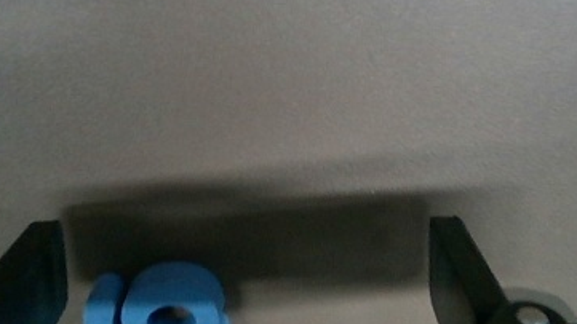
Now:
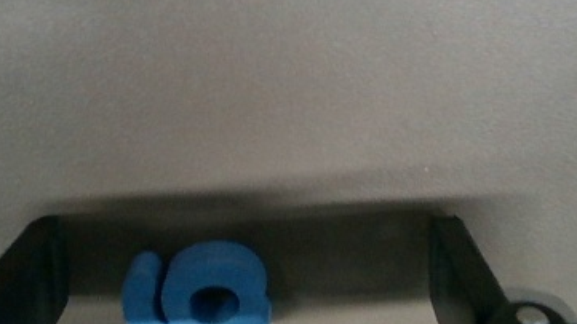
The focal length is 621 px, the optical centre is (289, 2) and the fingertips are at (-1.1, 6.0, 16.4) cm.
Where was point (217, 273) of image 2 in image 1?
[174, 294]
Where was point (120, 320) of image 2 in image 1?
out of view
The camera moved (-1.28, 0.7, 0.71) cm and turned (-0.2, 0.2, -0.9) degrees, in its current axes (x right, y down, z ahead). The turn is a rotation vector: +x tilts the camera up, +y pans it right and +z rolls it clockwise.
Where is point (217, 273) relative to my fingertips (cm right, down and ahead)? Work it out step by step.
Match in image 1: (174, 294)
Lens distortion: small
Without the rotation = (174, 294) rotated by (0.2, -0.2, 0.9) degrees = (167, 290)
Shift in x = 167 - 217 = -50 px
Pixels from centre = 167 - 289 = -122 px
Depth = (focal length · move right - pixels from centre · move ahead) / shift = (621 · (-1.28) - (-122) · 0.71) / (-50) = (-794.88 - (-86.62)) / (-50) = -708.26 / (-50) = 14.2 cm
Right of the camera = (x - centre x) · depth / focal length = (217 - 289) · 14.2 / 621 = -1.6 cm
Down from the camera = (y - centre y) · depth / focal length = (273 - 2) · 14.2 / 621 = 6.2 cm
From the fingertips = (right, down, depth) - fingertips = (-1.6, 6.2, 14.2) - (-1.1, 6.0, 16.4) = (-0.5, 0.2, -2.2) cm
Is that point where the fingertips would close? yes
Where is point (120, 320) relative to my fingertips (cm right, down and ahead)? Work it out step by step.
Match in image 1: out of view, so can't triangulate
Depth by eye ≈ 14.8 cm
Right of the camera = (x - centre x) · depth / focal length = (120 - 289) · 14.8 / 621 = -4.0 cm
Down from the camera = (y - centre y) · depth / focal length = (320 - 2) · 14.8 / 621 = 7.6 cm
From the fingertips = (right, down, depth) - fingertips = (-4.0, 7.6, 14.8) - (-1.1, 6.0, 16.4) = (-2.9, 1.6, -1.6) cm
Is that point where the fingertips would close? maybe
